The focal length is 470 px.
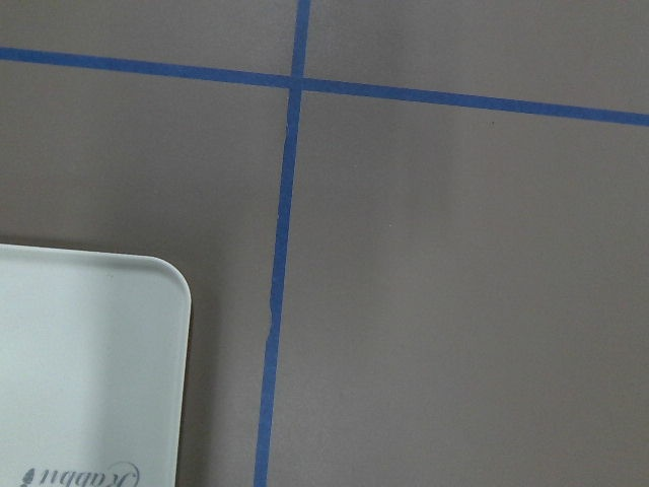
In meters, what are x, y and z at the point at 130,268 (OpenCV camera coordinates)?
(-0.152, 0.021, 0.365)

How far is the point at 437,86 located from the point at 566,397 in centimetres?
27.6

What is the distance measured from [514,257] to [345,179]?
153 mm

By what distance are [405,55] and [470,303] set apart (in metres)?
0.21

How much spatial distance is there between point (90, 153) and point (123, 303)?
0.12 meters

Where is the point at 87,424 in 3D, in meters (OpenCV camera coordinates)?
(-0.183, 0.141, 0.360)

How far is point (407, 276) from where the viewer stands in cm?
37.9

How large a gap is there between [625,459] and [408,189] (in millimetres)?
287

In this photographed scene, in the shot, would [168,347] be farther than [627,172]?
No

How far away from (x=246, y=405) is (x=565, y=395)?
260 mm

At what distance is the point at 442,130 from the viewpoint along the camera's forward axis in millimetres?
384

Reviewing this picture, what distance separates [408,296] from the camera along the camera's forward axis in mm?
379

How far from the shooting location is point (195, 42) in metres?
0.38

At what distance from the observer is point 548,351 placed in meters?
0.38

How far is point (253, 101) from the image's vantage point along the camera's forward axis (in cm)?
37.7

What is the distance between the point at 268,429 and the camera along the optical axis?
37.0 centimetres

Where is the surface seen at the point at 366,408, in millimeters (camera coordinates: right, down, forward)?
(33, 134, 375)

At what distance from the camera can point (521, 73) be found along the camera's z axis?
1.275ft

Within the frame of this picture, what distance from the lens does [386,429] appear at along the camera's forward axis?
0.38 m
